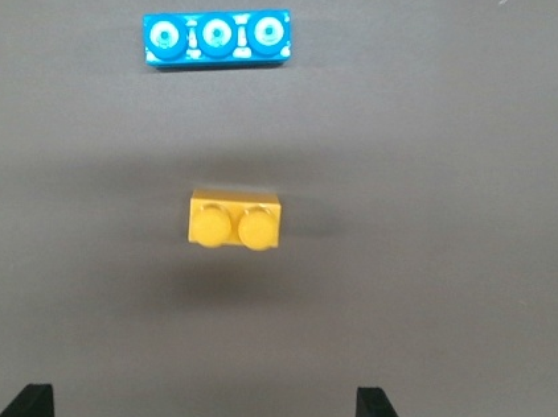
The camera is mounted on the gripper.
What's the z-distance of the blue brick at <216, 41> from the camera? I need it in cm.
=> about 31.0 centimetres
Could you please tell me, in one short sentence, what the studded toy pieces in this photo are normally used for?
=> They are normally snapped together to build toy models and structures.
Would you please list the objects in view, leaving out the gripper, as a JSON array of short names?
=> ["blue toy brick", "yellow toy brick"]
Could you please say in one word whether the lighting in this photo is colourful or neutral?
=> Neutral
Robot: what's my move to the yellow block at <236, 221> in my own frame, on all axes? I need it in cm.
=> right by 0.8 centimetres, up by 3.4 centimetres, forward by 18.8 centimetres
